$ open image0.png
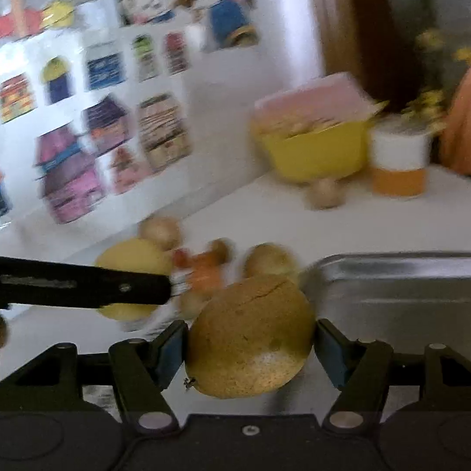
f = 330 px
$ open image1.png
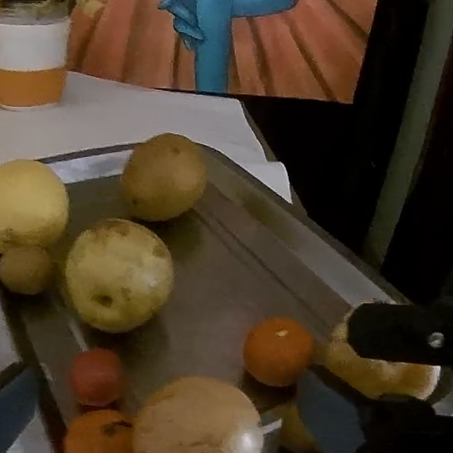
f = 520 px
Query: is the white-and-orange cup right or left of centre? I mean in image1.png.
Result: Left
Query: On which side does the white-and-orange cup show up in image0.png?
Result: Right
